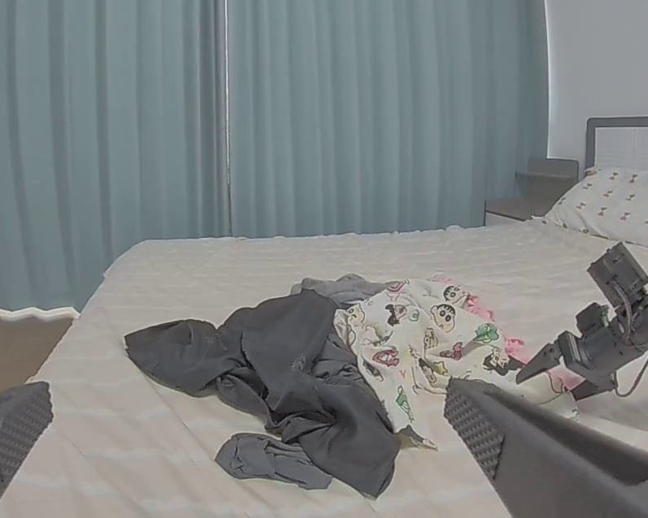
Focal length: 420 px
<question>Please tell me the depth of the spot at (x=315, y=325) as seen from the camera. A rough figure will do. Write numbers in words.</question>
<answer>Fifty-nine centimetres.</answer>
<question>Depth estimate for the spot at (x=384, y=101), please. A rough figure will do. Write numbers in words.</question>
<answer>One hundred seventy-seven centimetres.</answer>
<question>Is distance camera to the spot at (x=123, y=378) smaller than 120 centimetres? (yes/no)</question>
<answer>Yes.</answer>
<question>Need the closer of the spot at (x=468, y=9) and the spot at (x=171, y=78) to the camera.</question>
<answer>The spot at (x=171, y=78).</answer>
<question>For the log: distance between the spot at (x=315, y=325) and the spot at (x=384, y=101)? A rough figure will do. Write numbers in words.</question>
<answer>One hundred forty-three centimetres.</answer>
